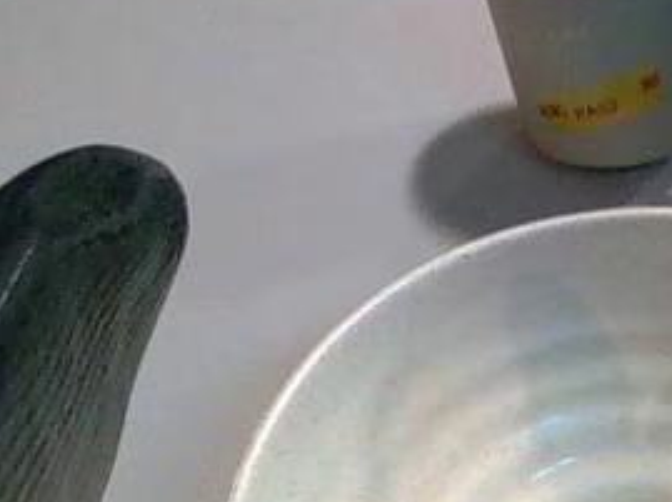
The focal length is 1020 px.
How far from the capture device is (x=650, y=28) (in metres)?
0.298

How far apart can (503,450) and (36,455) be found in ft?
0.552

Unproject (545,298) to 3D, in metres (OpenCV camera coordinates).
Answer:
(0.048, 0.011, 0.231)

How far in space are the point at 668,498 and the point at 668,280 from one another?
0.047m

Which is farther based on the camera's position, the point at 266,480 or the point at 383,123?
the point at 383,123

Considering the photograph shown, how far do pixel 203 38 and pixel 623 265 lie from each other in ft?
1.015

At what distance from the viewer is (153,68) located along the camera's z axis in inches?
18.75

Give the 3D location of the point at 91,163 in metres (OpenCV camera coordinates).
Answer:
(-0.021, -0.008, 0.088)

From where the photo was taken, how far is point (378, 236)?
343mm

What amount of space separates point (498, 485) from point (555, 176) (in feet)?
0.482

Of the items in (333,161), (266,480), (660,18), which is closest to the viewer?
(266,480)

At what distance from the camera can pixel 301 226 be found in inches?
14.02

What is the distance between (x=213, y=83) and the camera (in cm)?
45.1

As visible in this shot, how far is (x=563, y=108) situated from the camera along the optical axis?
32.5 cm

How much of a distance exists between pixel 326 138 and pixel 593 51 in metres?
0.125

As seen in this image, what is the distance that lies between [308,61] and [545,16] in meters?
0.163

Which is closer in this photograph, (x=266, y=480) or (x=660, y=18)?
(x=266, y=480)

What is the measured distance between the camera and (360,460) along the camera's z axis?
0.217 meters

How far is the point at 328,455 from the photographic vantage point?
213mm

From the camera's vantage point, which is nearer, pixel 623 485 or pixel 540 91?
pixel 623 485

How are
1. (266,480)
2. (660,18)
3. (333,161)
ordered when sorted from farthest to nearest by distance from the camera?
(333,161)
(660,18)
(266,480)

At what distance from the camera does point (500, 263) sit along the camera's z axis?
230 mm

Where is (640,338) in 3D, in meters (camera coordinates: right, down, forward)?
(0.069, 0.020, 0.228)
